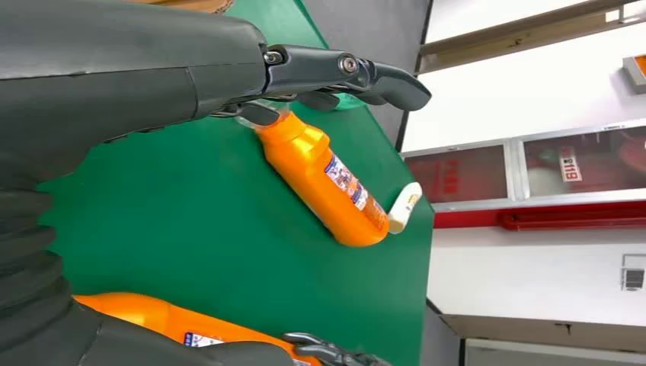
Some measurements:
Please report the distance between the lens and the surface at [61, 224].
230 millimeters
